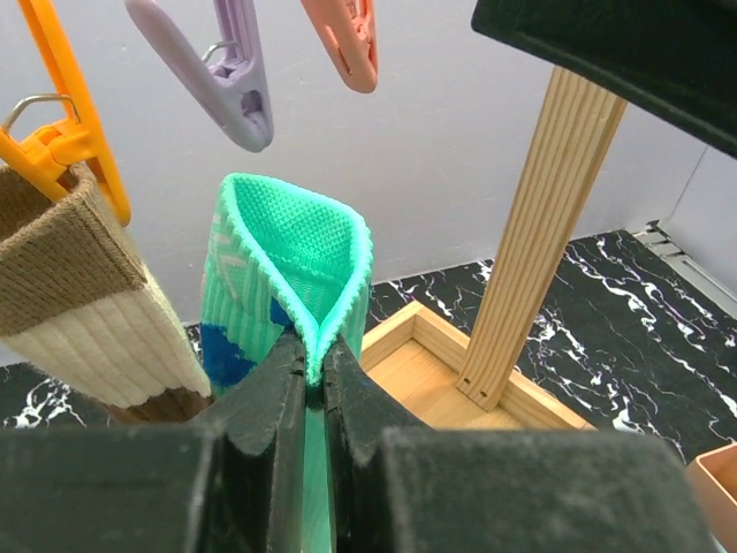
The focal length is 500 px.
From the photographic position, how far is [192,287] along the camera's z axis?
0.597 metres

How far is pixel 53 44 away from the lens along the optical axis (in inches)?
3.93

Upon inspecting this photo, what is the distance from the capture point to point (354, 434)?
0.238 ft

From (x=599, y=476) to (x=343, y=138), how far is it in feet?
1.775

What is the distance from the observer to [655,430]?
1.798 ft

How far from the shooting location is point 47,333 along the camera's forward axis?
0.121 meters

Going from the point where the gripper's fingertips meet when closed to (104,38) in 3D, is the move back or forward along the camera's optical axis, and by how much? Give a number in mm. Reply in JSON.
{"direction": "forward", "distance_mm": 259}

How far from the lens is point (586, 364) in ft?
2.000

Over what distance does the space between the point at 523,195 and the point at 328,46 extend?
245mm

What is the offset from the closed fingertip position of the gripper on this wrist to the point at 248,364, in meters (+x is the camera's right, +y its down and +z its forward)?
(-0.020, 0.008, 0.000)

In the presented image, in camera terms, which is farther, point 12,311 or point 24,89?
point 24,89

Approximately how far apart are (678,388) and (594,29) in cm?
58.6

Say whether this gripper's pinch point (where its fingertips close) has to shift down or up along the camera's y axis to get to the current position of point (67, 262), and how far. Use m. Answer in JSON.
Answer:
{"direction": "up", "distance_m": 0.023}

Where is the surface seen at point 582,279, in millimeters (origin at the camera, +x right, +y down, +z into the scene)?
(296, 4, 722)

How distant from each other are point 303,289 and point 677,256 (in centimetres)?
79.4

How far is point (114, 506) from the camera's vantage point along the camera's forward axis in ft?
0.095

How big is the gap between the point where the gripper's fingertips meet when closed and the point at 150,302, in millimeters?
48

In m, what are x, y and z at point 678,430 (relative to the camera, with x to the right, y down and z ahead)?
(0.325, 0.162, 0.550)

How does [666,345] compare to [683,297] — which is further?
[683,297]

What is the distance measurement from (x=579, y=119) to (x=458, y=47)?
0.247 metres

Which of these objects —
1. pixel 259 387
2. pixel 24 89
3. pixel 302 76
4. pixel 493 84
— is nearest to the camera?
pixel 259 387

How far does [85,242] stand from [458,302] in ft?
1.968

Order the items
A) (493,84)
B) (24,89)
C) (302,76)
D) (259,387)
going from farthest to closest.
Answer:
(493,84), (302,76), (24,89), (259,387)

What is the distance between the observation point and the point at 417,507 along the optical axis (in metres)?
0.031

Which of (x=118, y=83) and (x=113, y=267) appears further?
(x=118, y=83)

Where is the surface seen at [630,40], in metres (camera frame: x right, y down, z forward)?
(0.058, -0.053, 0.117)

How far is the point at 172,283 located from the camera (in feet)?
1.918
